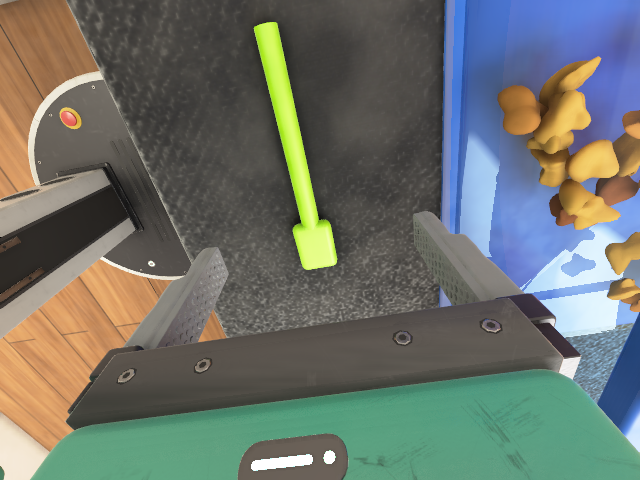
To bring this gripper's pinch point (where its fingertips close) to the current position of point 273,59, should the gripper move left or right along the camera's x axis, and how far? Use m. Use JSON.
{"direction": "left", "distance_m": 0.029}

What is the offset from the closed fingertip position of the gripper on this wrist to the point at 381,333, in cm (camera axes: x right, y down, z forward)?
(1.7, 2.0, -9.3)

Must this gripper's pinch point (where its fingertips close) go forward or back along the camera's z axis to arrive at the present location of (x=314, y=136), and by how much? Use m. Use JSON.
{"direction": "forward", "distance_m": 0.066}

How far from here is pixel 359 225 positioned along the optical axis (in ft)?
0.883

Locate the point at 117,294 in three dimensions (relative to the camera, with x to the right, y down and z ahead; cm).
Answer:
(-89.9, 24.2, 126.8)

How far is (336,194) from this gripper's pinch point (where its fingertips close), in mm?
101

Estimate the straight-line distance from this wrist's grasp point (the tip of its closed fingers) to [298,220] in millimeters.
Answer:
105

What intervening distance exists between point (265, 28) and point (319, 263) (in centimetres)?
18.5

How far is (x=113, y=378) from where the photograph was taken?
0.074m

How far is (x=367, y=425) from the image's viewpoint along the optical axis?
0.172ft

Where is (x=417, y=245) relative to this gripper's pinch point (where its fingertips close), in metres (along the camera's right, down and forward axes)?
(0.055, 0.000, -0.010)

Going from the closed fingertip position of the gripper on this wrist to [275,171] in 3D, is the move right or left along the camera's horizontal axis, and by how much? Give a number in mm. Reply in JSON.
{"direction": "left", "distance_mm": 36}

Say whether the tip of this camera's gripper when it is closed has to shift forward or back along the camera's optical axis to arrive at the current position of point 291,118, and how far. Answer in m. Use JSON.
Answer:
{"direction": "forward", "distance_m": 0.046}

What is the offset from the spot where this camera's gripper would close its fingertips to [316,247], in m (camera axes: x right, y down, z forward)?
(-0.001, 0.004, 0.098)

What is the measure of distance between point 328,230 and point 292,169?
6.2cm

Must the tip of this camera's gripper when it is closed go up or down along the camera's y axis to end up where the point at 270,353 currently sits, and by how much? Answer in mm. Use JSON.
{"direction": "down", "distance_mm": 26}

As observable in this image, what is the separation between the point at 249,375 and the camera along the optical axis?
0.221ft

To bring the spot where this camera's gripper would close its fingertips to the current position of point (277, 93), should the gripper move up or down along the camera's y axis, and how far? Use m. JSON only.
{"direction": "up", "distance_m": 0.106}

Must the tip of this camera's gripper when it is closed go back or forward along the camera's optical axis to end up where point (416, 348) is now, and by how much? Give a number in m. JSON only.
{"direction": "back", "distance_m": 0.099}
